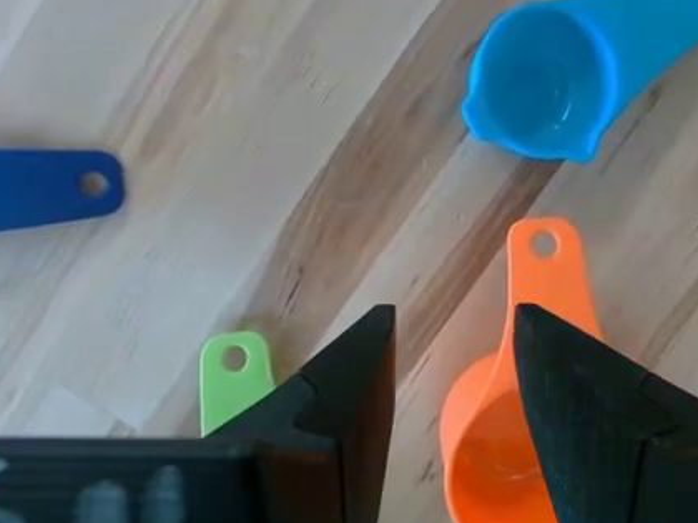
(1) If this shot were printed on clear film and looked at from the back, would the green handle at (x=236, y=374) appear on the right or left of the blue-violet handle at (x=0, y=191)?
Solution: left
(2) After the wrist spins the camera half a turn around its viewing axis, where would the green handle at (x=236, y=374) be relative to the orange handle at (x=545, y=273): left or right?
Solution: right
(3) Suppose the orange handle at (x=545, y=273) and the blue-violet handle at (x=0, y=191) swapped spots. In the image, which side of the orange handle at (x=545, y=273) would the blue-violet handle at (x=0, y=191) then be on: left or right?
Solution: right
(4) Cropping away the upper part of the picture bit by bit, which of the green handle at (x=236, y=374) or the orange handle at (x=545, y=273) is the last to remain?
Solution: the green handle
